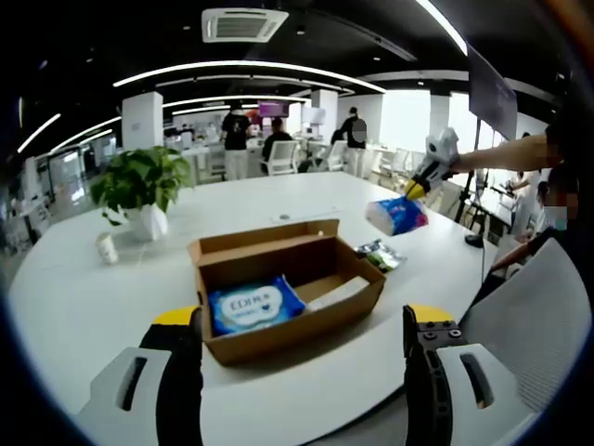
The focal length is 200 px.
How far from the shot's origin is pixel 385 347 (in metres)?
0.270

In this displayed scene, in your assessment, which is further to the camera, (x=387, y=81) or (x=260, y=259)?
(x=387, y=81)

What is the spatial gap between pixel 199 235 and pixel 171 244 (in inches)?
3.89

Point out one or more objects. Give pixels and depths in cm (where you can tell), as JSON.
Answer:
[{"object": "white worktop", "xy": [111, 307]}, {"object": "brown cardboard shoe box", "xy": [278, 297], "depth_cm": 33.2}]

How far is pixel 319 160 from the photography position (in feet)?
11.622

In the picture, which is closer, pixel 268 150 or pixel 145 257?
pixel 145 257

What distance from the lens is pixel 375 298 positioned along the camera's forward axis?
319mm

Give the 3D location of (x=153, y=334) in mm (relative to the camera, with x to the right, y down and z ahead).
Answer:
(-73, 55, 63)

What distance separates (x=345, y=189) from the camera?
41.37 inches

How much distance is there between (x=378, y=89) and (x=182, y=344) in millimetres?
6465

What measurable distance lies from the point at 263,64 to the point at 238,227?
4416mm

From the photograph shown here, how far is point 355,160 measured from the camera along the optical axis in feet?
11.949

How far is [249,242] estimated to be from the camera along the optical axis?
0.489 meters

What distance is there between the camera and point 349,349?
0.273 metres

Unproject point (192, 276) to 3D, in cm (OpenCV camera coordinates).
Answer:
(-26.2, 12.6, 40.2)

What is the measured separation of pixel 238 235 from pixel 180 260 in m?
0.182

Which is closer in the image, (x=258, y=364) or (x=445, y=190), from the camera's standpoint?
(x=258, y=364)

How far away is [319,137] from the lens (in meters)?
4.275
